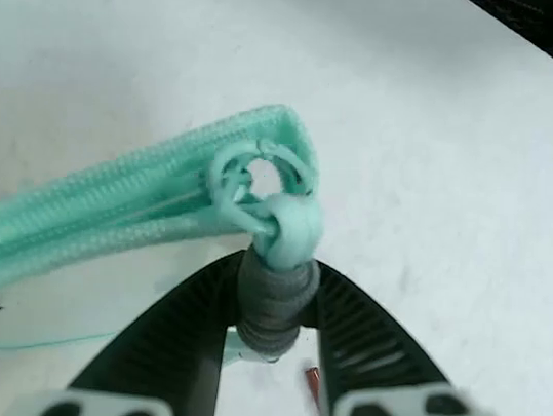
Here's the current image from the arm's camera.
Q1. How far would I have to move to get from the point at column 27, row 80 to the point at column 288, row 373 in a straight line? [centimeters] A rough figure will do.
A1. My estimate is 26 centimeters.

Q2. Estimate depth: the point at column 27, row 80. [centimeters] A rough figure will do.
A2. Depth: 32 centimeters.

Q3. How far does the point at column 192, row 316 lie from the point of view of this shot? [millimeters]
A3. 105 millimeters or so.

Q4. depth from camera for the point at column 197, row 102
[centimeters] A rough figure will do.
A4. Roughly 33 centimeters from the viewpoint.

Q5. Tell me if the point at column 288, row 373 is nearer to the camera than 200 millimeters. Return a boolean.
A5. false

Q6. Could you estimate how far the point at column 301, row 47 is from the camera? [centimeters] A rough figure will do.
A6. Depth: 36 centimeters.

